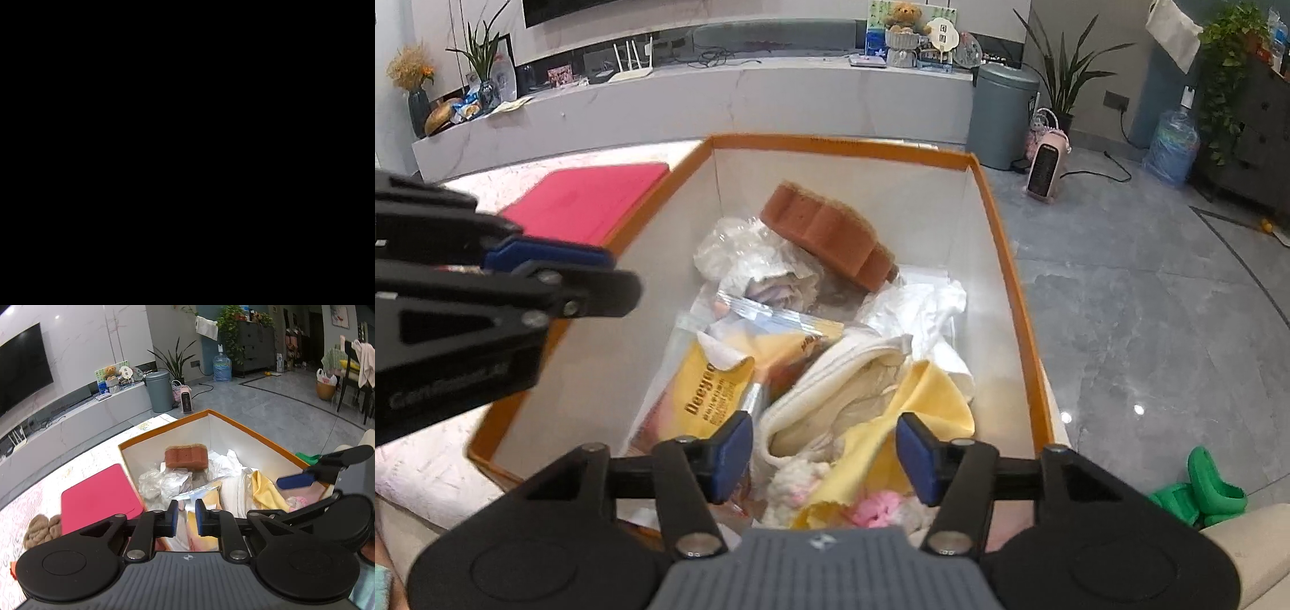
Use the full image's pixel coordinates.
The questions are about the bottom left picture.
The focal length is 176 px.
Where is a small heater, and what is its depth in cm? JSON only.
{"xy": [186, 400], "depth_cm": 145.4}
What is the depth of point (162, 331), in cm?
161.5
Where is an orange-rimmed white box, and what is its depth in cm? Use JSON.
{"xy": [234, 426], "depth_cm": 31.2}
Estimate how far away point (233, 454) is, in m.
0.330
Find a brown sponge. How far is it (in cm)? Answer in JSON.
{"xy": [186, 457], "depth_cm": 27.2}
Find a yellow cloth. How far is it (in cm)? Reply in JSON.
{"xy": [267, 490], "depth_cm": 23.2}
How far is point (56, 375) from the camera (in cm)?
116.4
